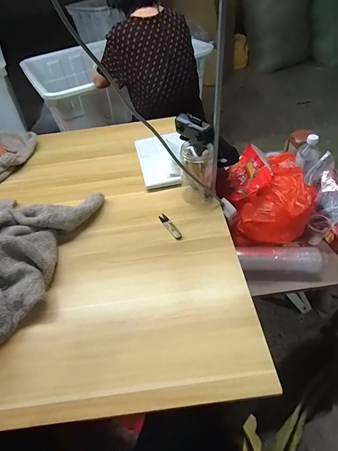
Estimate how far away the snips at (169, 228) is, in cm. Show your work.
Edges: (158, 215), (180, 239)
Real size ~ 8.4 cm
Size in the image = sqrt((180 - 158)**2 + (239 - 215)**2) = 33 px
Focal length ~ 280 px
Depth = focal length * real size / size in the image = 280 * 8.4 / 33 = 71.3 cm
